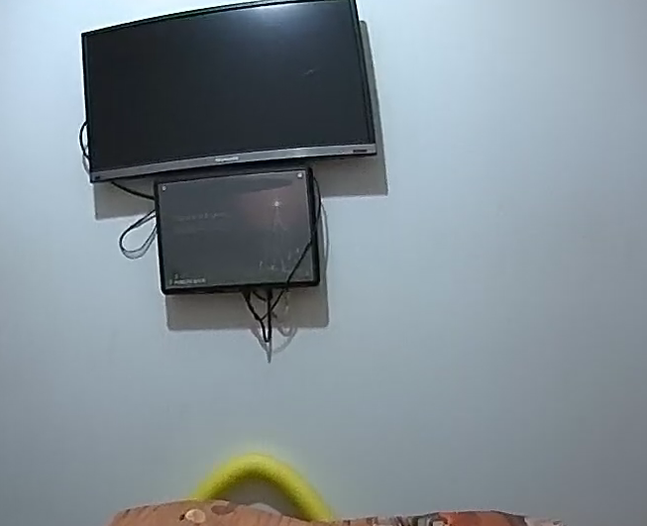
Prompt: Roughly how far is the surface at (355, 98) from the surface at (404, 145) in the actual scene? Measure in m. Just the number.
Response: 0.17

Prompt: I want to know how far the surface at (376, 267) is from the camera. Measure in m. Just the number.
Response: 1.55

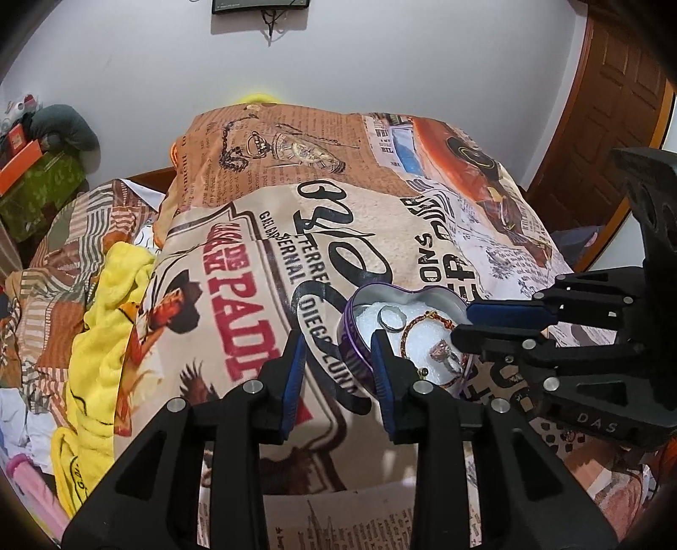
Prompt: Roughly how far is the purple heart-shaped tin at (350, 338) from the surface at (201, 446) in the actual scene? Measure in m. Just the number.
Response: 0.11

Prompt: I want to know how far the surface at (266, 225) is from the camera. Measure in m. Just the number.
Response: 0.28

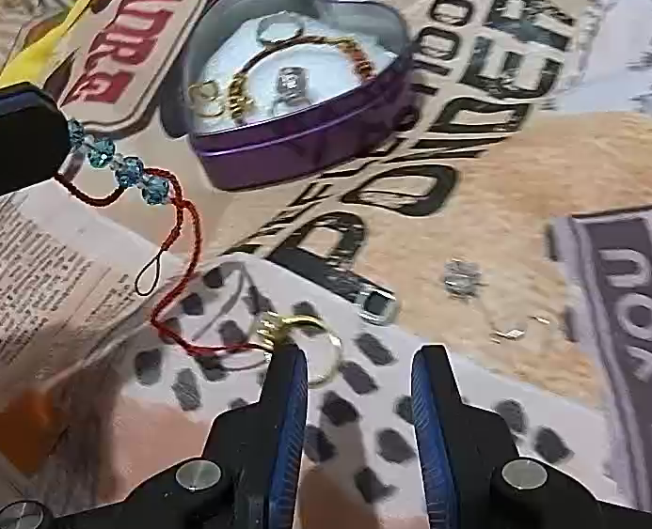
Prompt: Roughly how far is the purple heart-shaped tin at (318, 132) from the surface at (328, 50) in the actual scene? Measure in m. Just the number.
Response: 0.04

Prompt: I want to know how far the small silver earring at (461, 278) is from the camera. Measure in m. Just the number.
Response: 0.16

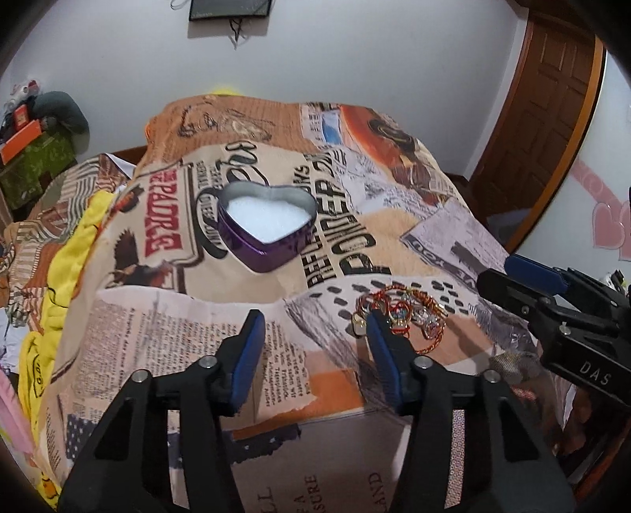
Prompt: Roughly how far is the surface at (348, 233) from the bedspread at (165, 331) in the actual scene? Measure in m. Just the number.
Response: 0.19

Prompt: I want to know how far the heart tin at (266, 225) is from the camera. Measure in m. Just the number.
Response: 0.22

